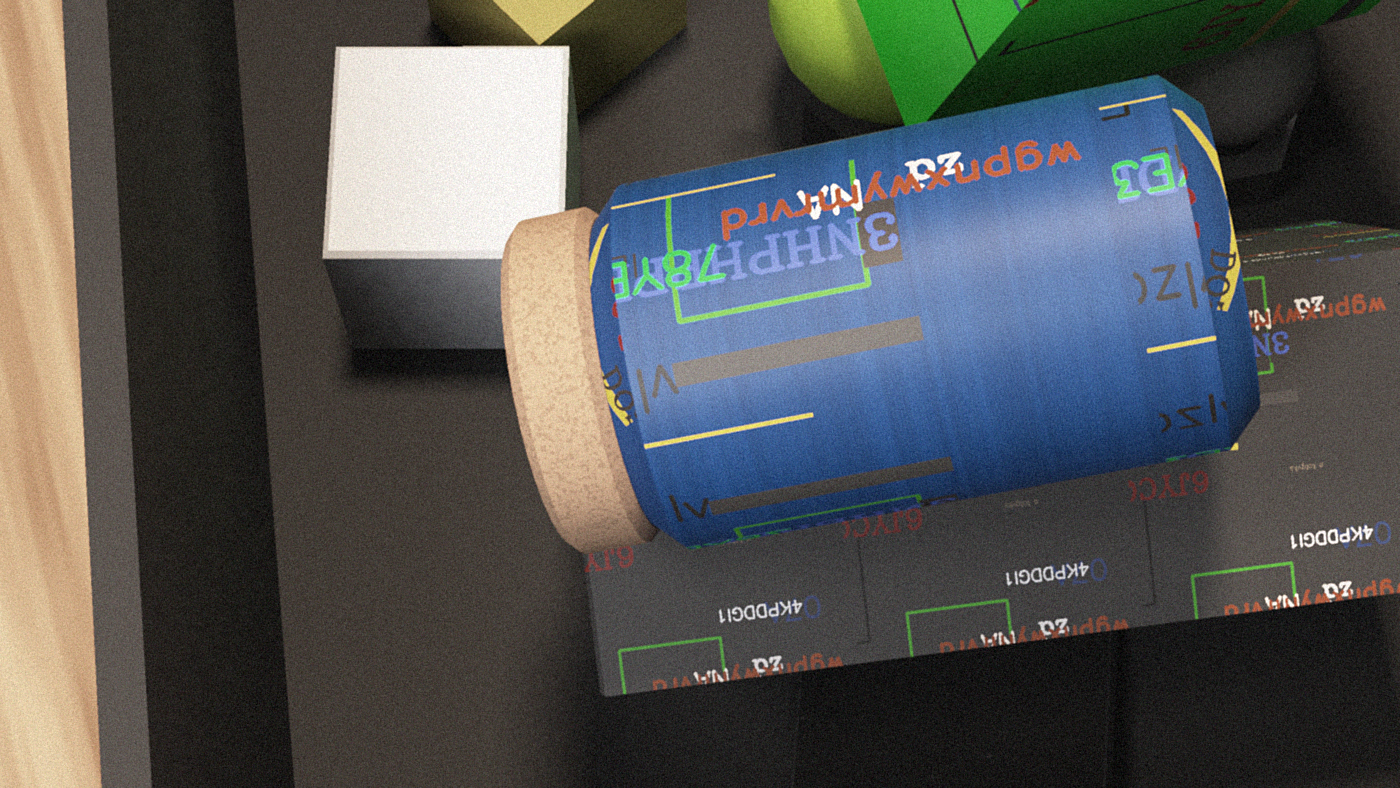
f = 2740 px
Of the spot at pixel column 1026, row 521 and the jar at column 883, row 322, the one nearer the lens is the jar at column 883, row 322.
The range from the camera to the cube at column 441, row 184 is 23.1 in.
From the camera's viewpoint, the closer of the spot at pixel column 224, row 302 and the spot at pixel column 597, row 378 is the spot at pixel column 597, row 378.
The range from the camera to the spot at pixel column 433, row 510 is 24.1 in.
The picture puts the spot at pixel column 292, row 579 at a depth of 23.9 in.
